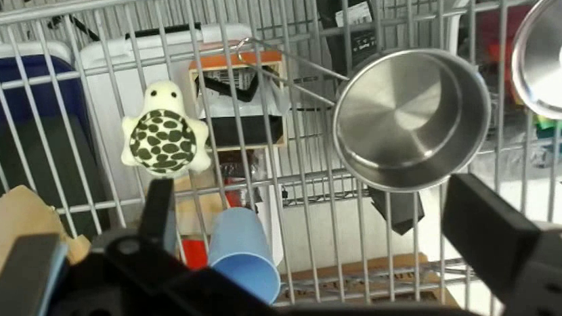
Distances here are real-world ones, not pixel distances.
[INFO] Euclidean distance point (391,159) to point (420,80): 2.2 in
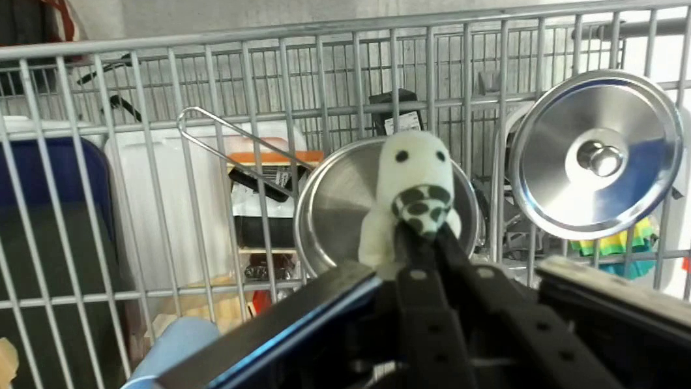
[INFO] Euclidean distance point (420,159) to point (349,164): 3.1 in
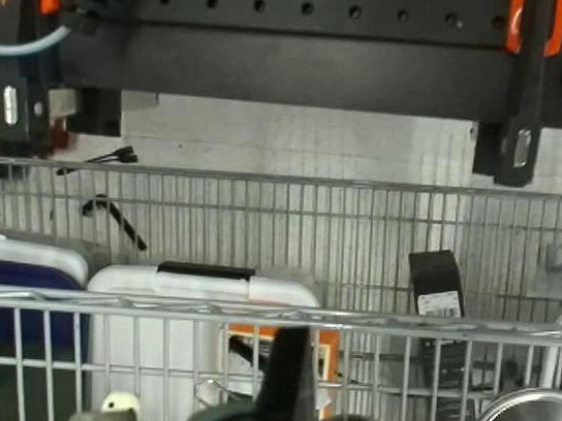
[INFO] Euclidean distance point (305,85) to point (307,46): 0.8 in
